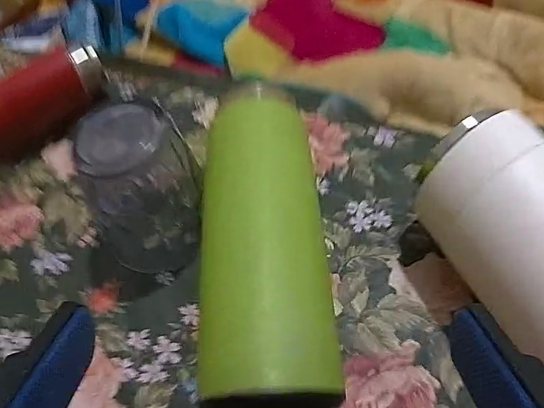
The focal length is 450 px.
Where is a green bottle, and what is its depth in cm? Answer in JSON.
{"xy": [263, 262], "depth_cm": 19.0}
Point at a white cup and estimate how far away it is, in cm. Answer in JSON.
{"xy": [543, 244], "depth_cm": 16.5}
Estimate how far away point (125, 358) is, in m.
0.225
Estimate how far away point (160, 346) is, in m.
0.229
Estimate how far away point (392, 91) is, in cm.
45.4
